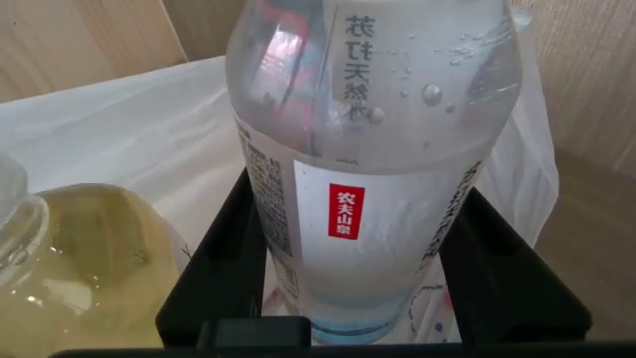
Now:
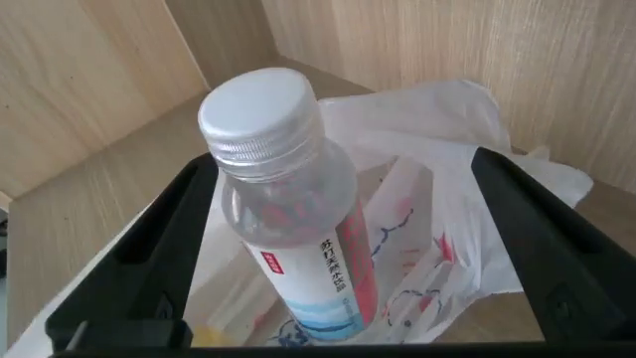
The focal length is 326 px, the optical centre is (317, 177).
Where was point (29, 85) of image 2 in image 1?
out of view
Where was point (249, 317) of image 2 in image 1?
hidden
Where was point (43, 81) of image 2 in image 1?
out of view
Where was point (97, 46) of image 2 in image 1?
out of view
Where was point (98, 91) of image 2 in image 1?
[54, 45]
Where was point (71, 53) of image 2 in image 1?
out of view
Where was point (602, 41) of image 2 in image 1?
out of view
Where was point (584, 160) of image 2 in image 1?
[620, 156]
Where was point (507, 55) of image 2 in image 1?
[543, 27]
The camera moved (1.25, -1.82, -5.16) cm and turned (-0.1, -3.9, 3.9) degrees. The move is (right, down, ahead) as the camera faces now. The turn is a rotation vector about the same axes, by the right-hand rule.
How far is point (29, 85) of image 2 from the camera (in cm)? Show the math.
Same point in image 1: out of view, so can't triangulate
Depth by eye ≈ 42.5 cm
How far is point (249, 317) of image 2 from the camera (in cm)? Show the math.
Same point in image 1: hidden, so can't triangulate
Depth by eye ≈ 26.0 cm
